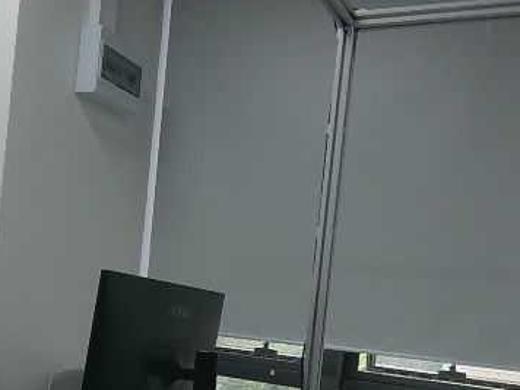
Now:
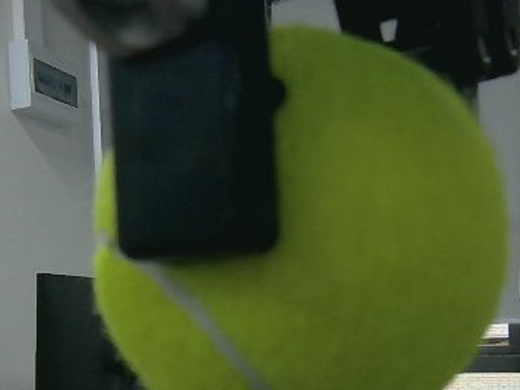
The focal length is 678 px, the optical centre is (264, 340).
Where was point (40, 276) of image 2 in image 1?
[104, 272]
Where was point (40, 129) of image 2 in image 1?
[99, 115]
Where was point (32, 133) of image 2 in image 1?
[92, 118]
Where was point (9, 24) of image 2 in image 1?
[85, 7]
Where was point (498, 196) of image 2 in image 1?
moved
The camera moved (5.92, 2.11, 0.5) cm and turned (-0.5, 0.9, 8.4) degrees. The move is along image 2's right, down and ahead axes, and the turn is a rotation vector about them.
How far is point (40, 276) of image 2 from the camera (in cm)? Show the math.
In image 1: (104, 272)
Lens distortion: small
Corrected for the turn = (104, 272) rotated by (0.5, -0.9, -8.4) degrees = (84, 291)
Disparity in x = 84 - 40 = 44 px
Pixels from centre = 84 - 264 = -180 px
Depth = (focal length · move right - pixels from centre · move ahead) / disparity = (678 · 5.92 - (-180) · 0.5) / 44 = (4013.76 - (-90)) / 44 = 4103.76 / 44 = 93.3 cm
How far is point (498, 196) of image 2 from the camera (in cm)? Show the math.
In image 1: it moved, so can't triangulate
Depth by eye ≈ 21.5 cm
